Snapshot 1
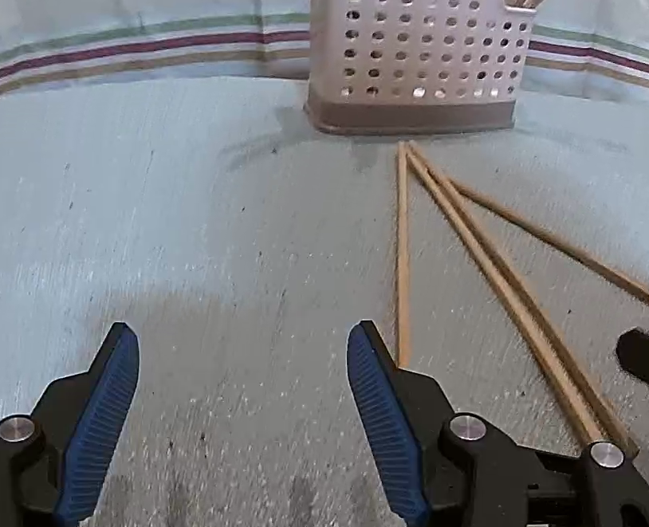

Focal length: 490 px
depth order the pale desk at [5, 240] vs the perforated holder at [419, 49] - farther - the perforated holder
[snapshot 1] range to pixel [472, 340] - 21.3 cm
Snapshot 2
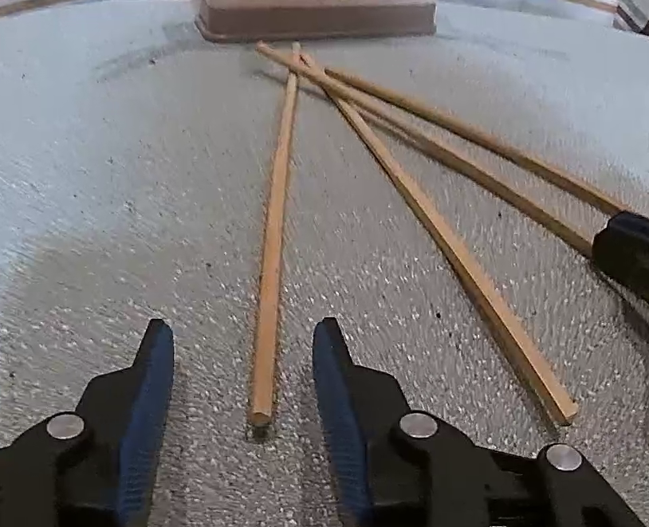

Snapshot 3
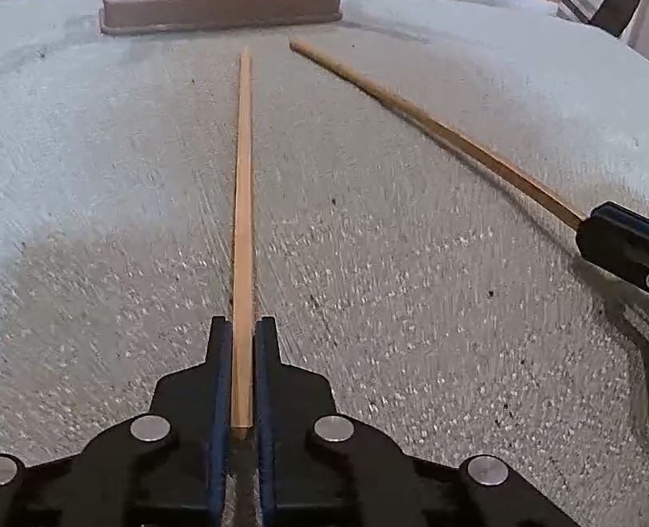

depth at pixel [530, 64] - 34.8 cm
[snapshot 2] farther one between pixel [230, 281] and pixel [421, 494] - pixel [230, 281]
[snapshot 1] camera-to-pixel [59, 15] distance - 44.6 cm
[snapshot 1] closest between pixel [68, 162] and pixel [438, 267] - pixel [438, 267]
